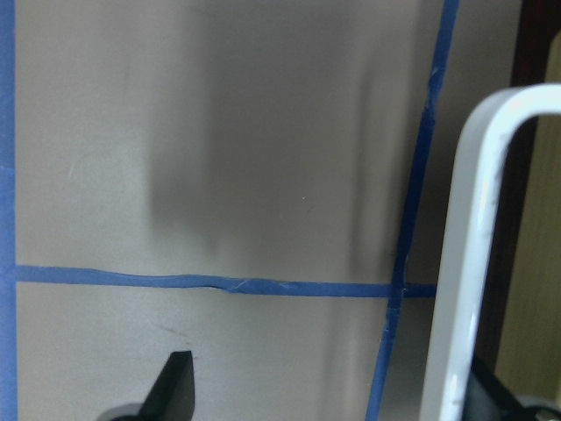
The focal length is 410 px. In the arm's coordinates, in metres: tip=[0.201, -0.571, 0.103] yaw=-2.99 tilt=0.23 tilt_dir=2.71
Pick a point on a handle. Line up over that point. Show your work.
Handle: at (465, 264)
Spot straight below the gripper: (269, 262)
Error right in the picture: about 0.056 m
Error up in the picture: about 0.039 m
Picture right, in the arm's axes = (cos(yaw), sin(yaw)) = (cos(-2.99), sin(-2.99)) = (-0.989, -0.151)
Picture up, in the arm's axes = (-sin(yaw), cos(yaw)) = (0.151, -0.989)
Move = error right * picture right + error up * picture up = 0.056 * (-0.989, -0.151) + 0.039 * (0.151, -0.989) = (-0.049, -0.047) m
Target = tip + move = (0.201, -0.571) + (-0.049, -0.047) = (0.152, -0.618) m
Length of the move = sqrt((-0.049)^2 + (-0.047)^2) = 0.068 m
Lined up before moving (within 0.02 m)? 0.068 >= 0.02, so no
